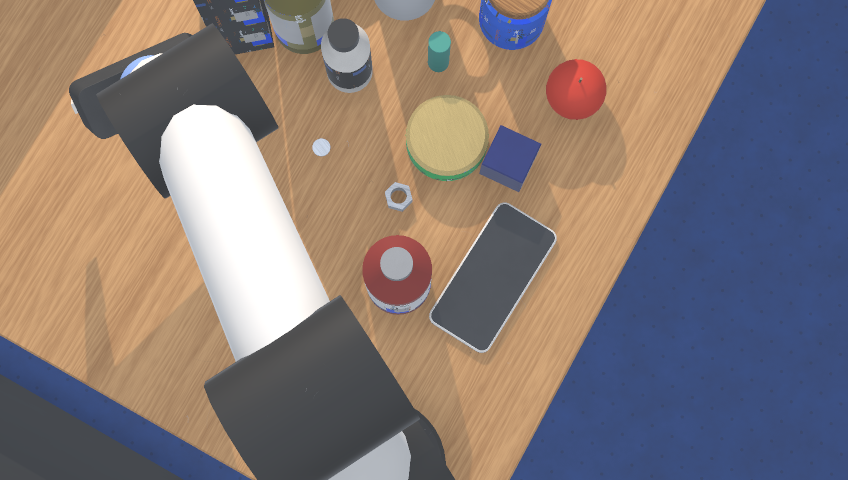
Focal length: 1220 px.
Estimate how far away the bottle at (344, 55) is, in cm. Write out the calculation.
Actual size ≈ 4.6 cm
Opposite edges: (324, 61), (370, 49)
Size in the image = √((370 - 324)² + (61 - 49)²) = 48 px
Depth = focal length · actual size / size in the image = 1220 · 4.6 / 48 = 116.9 cm
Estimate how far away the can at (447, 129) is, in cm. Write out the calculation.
Actual size ≈ 8.8 cm
Opposite edges: (447, 95), (447, 180)
Size in the image = 180 - 95 = 85 px
Depth = focal length · actual size / size in the image = 1220 · 8.8 / 85 = 126.3 cm
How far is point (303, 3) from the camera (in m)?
1.16
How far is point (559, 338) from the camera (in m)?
1.25
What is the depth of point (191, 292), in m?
1.25
